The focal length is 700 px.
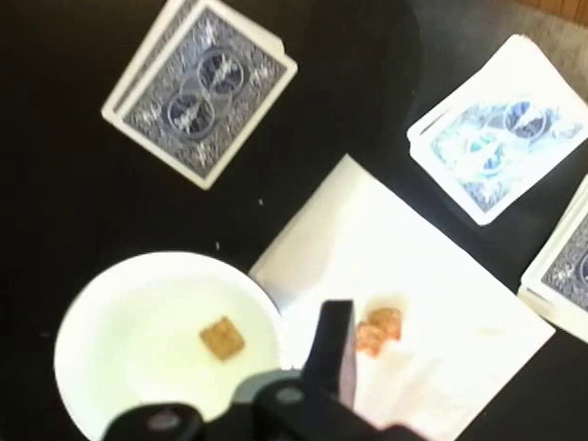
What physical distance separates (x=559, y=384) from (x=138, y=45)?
1.046ft

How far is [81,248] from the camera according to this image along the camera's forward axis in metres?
0.434

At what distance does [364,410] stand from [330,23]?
229mm

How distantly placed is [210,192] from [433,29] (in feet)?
0.524

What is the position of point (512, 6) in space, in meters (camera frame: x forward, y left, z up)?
(0.396, -0.126, 0.124)

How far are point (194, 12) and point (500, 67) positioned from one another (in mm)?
177

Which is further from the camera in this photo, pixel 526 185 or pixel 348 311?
pixel 526 185

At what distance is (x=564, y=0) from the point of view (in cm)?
111.6

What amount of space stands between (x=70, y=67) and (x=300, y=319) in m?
0.192

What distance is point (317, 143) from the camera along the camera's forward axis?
1.363 feet

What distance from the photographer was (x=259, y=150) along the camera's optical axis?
1.375ft

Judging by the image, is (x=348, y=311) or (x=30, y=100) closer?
(x=348, y=311)

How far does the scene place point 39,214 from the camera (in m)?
0.435

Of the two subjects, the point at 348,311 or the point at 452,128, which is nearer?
the point at 348,311

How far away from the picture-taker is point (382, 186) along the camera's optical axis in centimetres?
41.3

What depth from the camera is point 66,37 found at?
42.3 cm

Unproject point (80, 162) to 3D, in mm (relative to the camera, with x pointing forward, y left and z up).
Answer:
(430, 119, 33)

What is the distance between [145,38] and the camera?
0.419 metres

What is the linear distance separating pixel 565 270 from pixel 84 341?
270mm

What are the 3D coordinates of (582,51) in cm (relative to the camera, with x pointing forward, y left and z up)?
(39.4, -16.9, 10.0)

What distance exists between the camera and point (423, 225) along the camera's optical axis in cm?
41.2
